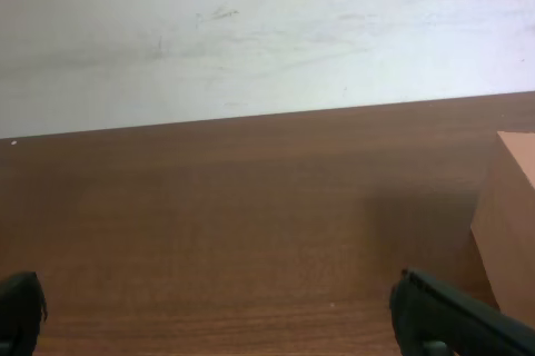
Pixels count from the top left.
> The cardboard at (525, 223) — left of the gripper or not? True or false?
False.
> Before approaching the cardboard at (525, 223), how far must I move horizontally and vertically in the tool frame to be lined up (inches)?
Right: 7.7 inches, then down: 2.6 inches.
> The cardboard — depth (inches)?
9.1 inches.
